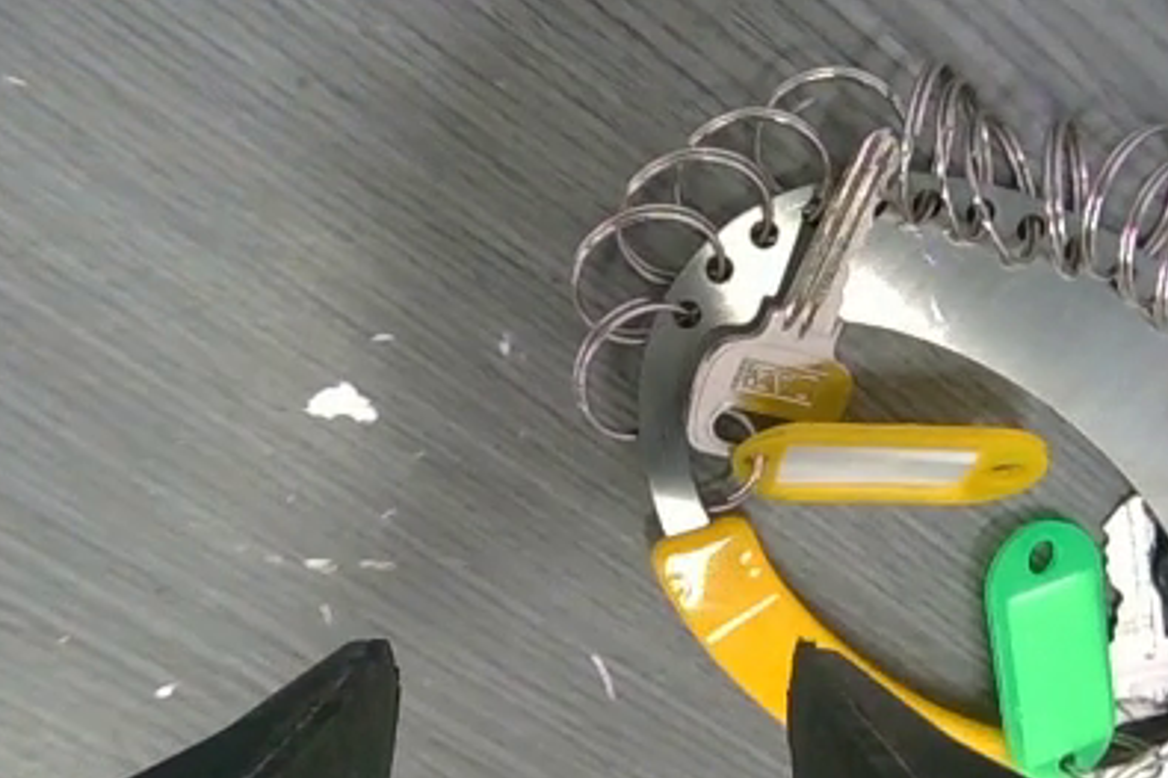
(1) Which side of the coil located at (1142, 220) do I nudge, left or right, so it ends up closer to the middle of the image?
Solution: right
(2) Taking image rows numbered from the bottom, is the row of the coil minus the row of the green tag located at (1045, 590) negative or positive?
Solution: positive
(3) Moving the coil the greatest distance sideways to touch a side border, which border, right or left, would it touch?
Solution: left
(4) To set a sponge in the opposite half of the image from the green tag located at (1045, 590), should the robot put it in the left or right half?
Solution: left
